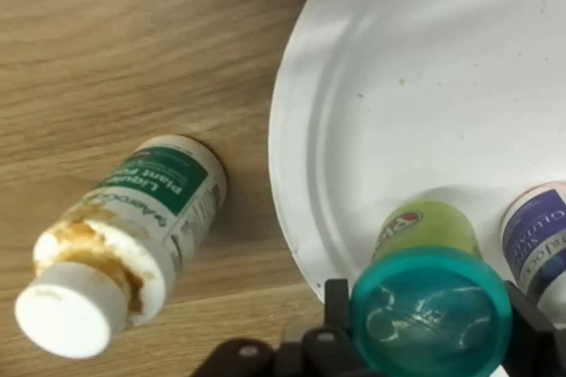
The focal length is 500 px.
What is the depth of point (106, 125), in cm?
21.1
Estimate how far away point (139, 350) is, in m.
0.280
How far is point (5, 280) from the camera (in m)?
0.262
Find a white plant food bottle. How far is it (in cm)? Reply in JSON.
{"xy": [154, 190], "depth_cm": 16.9}
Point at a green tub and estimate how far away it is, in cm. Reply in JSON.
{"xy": [429, 232], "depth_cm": 16.0}
